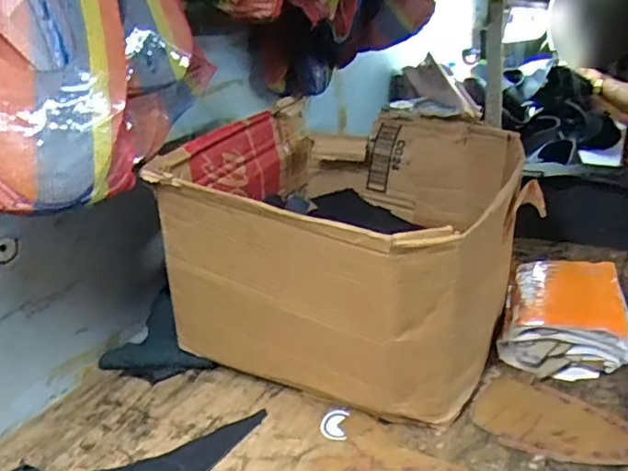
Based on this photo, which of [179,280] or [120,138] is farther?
[179,280]

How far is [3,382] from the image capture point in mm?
651

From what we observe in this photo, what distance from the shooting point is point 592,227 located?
98.9cm

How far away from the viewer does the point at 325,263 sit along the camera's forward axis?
524 mm

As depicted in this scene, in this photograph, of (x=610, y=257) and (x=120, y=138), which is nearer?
(x=120, y=138)

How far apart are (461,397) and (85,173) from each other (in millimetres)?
422

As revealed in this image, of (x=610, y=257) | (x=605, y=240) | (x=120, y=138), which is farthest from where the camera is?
(x=605, y=240)

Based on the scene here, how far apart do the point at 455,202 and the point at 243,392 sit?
414 millimetres

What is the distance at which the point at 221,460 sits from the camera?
56.7cm

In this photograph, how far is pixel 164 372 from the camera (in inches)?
27.99

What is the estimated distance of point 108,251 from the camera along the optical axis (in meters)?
0.734

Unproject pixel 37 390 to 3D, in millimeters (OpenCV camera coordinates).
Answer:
(-318, 179, 688)

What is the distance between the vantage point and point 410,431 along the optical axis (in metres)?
0.577

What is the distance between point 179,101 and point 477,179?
1.376 ft

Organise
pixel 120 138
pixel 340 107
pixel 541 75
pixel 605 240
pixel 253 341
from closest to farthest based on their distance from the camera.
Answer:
pixel 120 138
pixel 253 341
pixel 605 240
pixel 340 107
pixel 541 75

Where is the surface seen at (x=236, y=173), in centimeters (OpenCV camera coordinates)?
(-10.1, -8.2, 76.8)

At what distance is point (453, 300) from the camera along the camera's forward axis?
0.506m

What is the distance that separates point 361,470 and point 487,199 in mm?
437

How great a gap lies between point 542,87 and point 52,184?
142.3 centimetres

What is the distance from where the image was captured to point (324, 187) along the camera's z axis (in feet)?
3.051

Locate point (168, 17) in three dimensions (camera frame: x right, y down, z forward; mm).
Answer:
(-162, -244, 661)

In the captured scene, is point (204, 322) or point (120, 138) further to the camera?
point (204, 322)

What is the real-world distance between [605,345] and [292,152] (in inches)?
19.84
